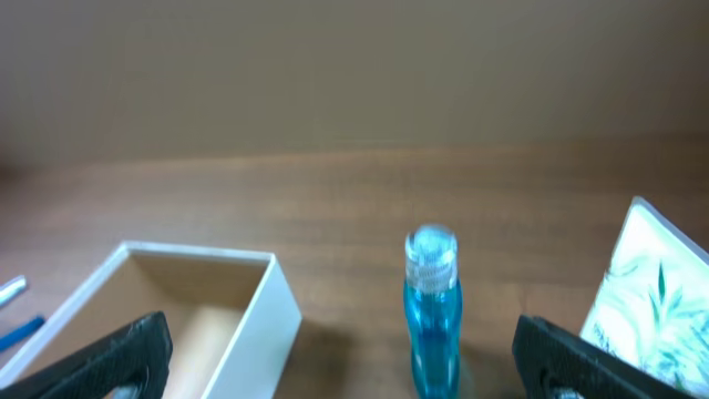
How far forward, along the gripper's axis, is the bottle at (432,284) from the tips of the jaws?
(a) 22 cm
(b) 2 cm
(c) 10 cm
(d) 5 cm
c
Sideways distance, fingertips to the bottle at (432,284)?
(a) right: 5 cm
(b) left: 5 cm
a
